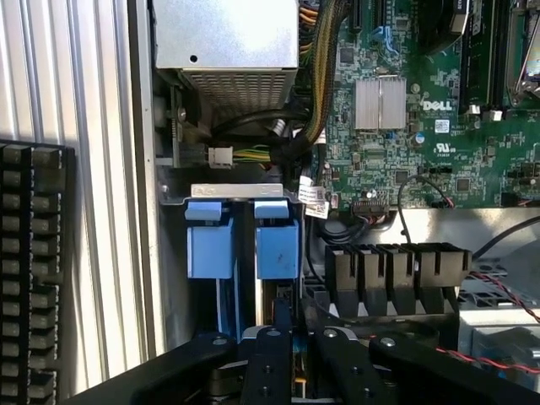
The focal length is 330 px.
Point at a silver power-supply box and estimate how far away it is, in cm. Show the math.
Position in the image: (233, 48)
Endpoints: (156, 59), (297, 59)
Size in pixels = 297 - 156 = 141 px
Physical size ≈ 6.2 cm
Depth = focal length * physical size / size in pixels = 330 * 6.2 / 141 = 14.5 cm
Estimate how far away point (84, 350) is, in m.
0.339
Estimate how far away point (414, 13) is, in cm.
28.6
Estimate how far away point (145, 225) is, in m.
0.149
